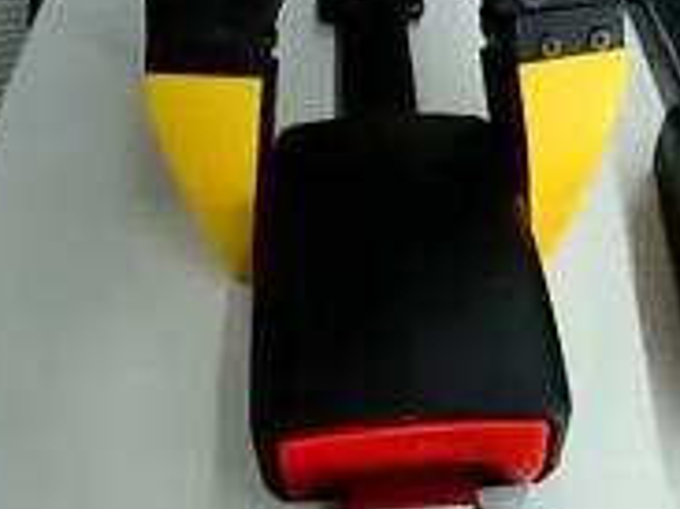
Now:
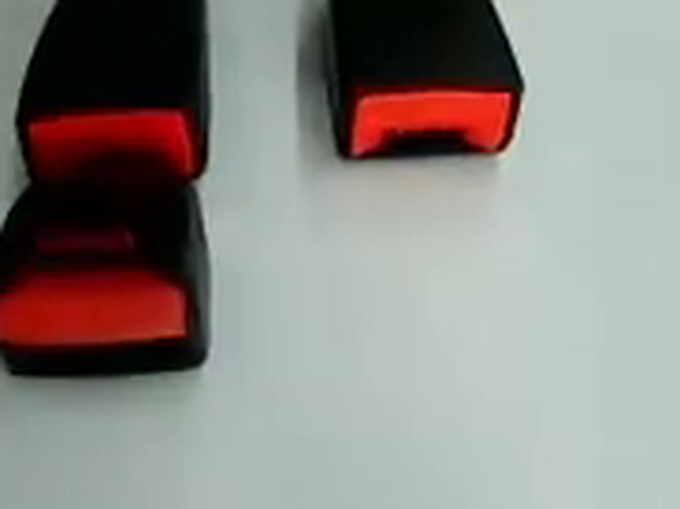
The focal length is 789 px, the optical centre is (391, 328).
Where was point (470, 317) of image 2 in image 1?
out of view
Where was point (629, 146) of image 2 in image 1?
out of view
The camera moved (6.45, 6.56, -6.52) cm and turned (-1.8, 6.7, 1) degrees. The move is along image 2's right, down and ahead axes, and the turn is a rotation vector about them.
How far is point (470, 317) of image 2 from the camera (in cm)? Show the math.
In image 1: out of view, so can't triangulate
Depth: about 19.8 cm
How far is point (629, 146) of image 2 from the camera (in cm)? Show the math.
In image 1: out of view, so can't triangulate
Depth: about 23.2 cm
